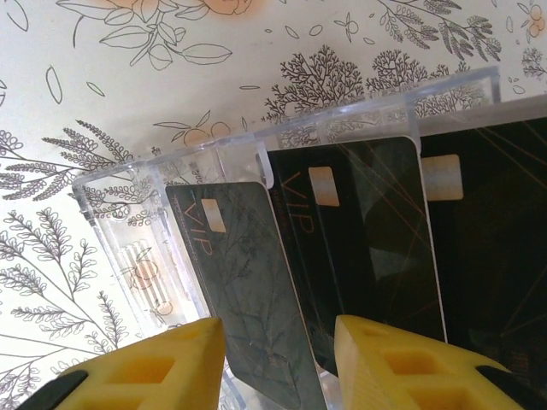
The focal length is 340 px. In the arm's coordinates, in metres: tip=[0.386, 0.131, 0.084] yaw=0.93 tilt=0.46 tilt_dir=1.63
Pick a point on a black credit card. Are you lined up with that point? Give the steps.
Black credit card: at (225, 219)
Where the gripper would land: (254, 297)
Error right in the picture ≈ -0.008 m
Error up in the picture ≈ 0.028 m
Picture right, in the arm's axes = (cos(yaw), sin(yaw)) = (cos(0.93), sin(0.93)) = (0.598, 0.802)
Picture up, in the arm's axes = (-sin(yaw), cos(yaw)) = (-0.802, 0.598)
Move = error right * picture right + error up * picture up = -0.008 * (0.598, 0.802) + 0.028 * (-0.802, 0.598) = (-0.027, 0.010) m
Goal = tip + move = (0.386, 0.131) + (-0.027, 0.010) = (0.359, 0.141) m
Distance to move = sqrt((-0.027)^2 + 0.010^2) = 0.029 m
Lined up (within 0.02 m)? 0.029 >= 0.02, so no
